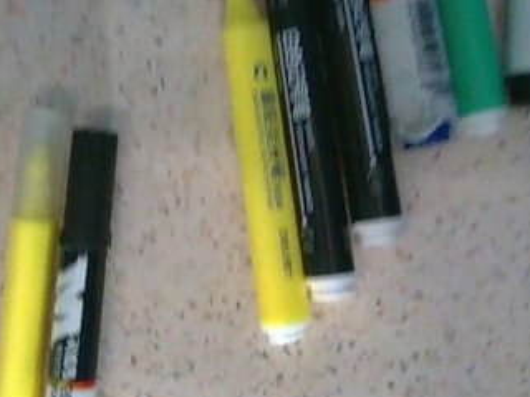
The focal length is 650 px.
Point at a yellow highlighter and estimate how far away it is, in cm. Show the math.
Position in the image: (247, 43)
Edge pixels: (237, 148), (286, 141)
Apparent span = √((286 − 237)² + (148 − 141)²) = 49 px
Actual span ≈ 1.5 cm
Distance from the camera = focal length × actual span / apparent span = 650 × 1.5 / 49 = 19.9 cm
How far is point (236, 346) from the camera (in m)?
0.211
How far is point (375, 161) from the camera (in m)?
0.190
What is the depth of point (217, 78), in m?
0.211
